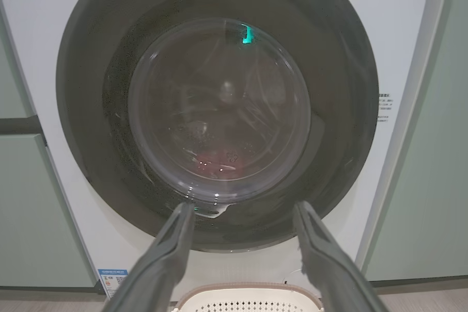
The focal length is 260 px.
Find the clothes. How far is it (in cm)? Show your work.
Pixel: (217, 161)
Opposite edges: (195, 166), (245, 162)
Size in the image = √((245 - 195)² + (166 - 162)²) = 50 px
Physical size ≈ 9.4 cm
Depth = focal length · physical size / size in the image = 260 · 9.4 / 50 = 48.9 cm
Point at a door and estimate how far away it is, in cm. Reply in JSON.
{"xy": [244, 206], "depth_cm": 47.1}
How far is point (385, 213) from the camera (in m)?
0.53
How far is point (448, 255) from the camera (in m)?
0.60
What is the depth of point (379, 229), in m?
0.55
